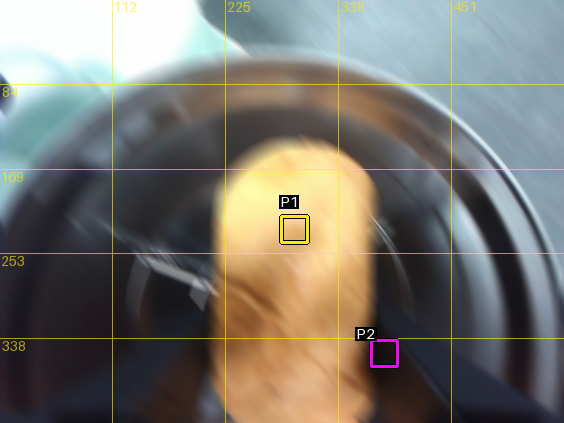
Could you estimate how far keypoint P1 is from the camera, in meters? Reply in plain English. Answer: It's roughly 0.105 meters from the lens.
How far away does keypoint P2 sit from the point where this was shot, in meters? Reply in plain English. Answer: 0.097 meters.
